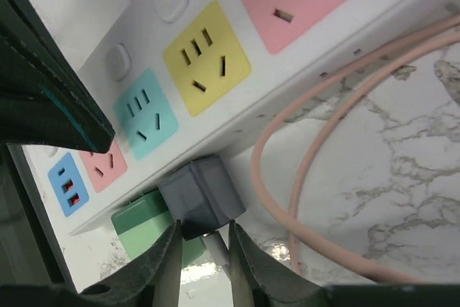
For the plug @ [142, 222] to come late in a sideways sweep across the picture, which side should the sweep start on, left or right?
right
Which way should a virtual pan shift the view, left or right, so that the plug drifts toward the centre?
left
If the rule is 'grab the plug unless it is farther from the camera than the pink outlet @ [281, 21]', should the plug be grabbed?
no
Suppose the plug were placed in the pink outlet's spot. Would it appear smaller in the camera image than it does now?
no
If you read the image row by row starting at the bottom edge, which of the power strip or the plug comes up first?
the plug
